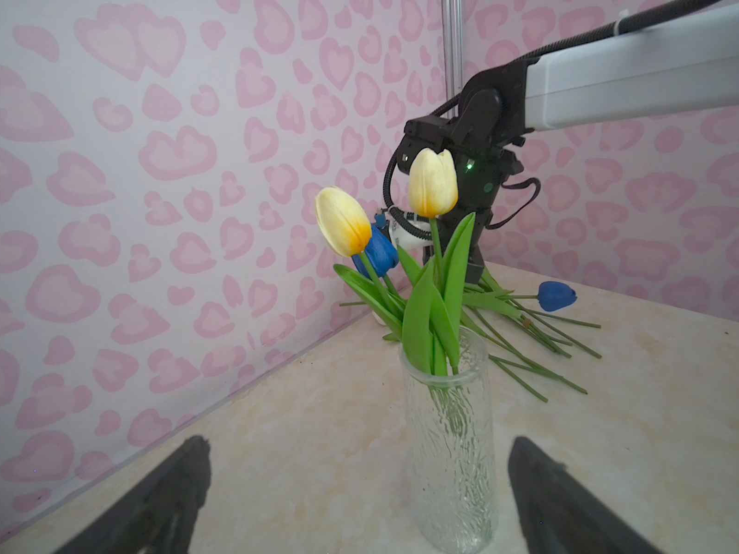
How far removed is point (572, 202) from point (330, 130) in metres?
0.509

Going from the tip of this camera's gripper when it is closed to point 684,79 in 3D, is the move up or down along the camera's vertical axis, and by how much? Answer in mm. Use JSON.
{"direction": "up", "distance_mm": 175}

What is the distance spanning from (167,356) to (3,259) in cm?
22.1

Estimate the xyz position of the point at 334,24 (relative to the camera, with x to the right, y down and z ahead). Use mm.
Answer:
(-62, -409, 534)

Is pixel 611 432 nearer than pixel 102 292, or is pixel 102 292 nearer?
pixel 611 432

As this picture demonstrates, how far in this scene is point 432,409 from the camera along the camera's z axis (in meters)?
0.238

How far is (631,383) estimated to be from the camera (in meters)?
0.428

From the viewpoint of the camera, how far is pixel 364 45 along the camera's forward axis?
57.7 centimetres

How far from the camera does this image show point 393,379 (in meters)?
0.501

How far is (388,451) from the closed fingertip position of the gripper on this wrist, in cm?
34.2

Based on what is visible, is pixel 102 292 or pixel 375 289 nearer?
pixel 375 289

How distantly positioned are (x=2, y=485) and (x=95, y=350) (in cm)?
19.1

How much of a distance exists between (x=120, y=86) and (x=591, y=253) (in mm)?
846

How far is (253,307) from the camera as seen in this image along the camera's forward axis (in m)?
0.549

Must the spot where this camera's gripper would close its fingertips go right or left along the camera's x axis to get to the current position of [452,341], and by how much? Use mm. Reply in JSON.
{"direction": "right", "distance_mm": 70}

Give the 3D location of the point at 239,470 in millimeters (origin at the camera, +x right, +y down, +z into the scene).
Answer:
(-173, 240, 403)

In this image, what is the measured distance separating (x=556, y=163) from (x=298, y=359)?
634mm

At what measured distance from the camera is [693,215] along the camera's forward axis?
1.753 ft

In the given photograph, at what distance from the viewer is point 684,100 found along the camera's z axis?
0.224m

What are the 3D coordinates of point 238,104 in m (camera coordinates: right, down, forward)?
(-0.203, -0.249, 0.468)

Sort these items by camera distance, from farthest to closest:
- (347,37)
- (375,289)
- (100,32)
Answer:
(347,37) → (100,32) → (375,289)

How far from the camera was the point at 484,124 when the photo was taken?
0.985ft

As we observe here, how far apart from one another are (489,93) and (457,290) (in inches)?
6.95

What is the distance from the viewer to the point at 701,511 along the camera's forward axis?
300 mm

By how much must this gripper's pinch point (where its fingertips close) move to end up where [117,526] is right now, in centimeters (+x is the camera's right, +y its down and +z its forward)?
(-4.5, -0.4, -3.5)

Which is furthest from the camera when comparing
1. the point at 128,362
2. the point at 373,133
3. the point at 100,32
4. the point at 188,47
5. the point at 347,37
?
the point at 373,133

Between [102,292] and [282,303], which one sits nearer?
[102,292]
